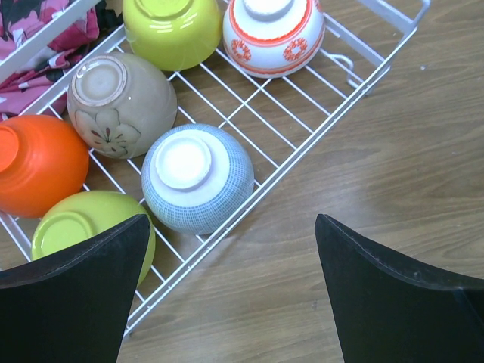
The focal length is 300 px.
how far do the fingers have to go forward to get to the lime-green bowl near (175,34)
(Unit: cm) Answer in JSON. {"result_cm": 22.6}
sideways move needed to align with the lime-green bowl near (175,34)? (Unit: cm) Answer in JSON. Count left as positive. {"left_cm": 6.2}
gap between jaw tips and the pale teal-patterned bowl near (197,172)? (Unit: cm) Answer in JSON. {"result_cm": 10.6}
